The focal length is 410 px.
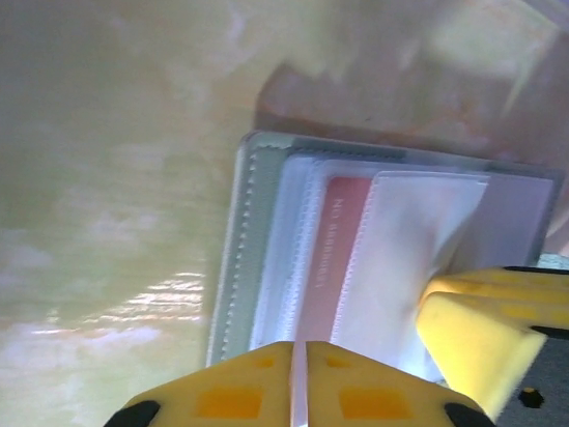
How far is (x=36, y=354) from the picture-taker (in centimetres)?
9.9

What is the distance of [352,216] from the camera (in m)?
0.119

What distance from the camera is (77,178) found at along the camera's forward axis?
9.0 centimetres

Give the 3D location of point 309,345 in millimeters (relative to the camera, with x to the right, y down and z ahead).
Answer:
(5, 28, 86)

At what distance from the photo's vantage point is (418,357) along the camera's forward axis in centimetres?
16.3

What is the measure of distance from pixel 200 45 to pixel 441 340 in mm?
113

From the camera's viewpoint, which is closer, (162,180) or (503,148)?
(162,180)

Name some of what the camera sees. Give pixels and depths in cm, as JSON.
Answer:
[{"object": "card holder", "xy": [235, 261], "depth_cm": 11.1}, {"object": "table", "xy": [88, 115], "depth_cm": 8.7}, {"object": "red credit card", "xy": [339, 251], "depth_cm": 12.1}]

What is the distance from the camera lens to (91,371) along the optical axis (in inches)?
4.20

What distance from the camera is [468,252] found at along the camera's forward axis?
0.160 meters

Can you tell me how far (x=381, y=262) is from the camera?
0.133 m

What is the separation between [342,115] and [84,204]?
0.072 m

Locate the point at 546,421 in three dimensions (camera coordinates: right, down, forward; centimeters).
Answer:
(7.1, 5.6, 10.8)

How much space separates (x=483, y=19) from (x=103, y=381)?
0.522 feet

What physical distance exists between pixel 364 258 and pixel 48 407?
0.095 metres

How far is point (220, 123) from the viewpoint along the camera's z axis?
10.1cm

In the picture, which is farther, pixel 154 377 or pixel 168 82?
pixel 154 377

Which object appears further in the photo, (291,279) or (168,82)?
(291,279)
